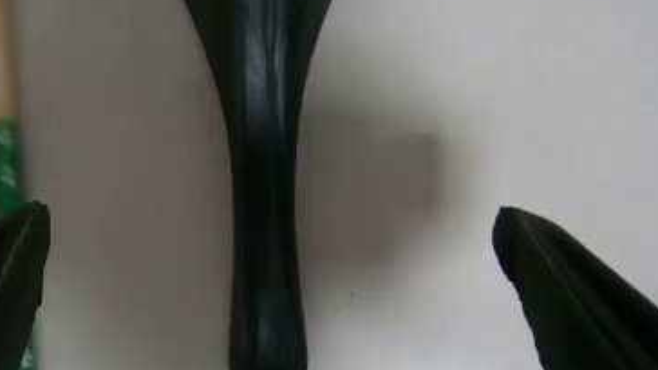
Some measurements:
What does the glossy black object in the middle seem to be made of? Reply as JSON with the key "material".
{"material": "plastic"}

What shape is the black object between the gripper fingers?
Long and narrow, flaring at the top

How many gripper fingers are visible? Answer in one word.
Two

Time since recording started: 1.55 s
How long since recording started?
Recording started 1.55 s ago.

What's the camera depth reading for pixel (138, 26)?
0.167 m

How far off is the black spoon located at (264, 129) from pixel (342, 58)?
0.037 m

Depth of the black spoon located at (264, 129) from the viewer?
0.155 m

